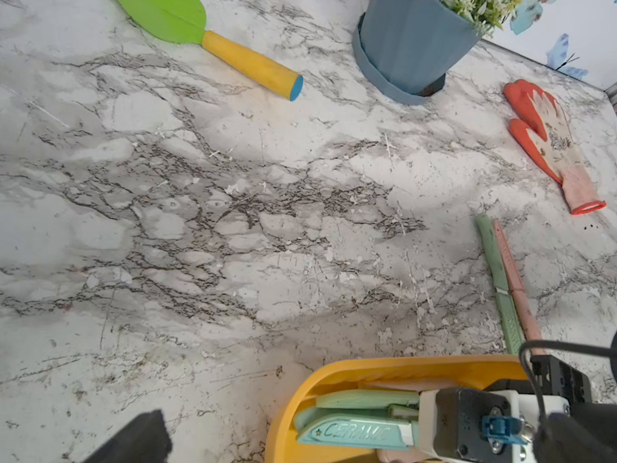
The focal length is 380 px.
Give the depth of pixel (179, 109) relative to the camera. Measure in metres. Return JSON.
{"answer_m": 0.344}
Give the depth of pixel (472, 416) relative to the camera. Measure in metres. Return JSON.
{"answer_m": 0.199}
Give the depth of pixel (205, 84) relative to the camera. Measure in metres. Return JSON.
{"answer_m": 0.364}
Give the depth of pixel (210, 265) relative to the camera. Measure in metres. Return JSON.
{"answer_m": 0.305}
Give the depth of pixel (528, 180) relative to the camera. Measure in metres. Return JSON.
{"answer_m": 0.506}
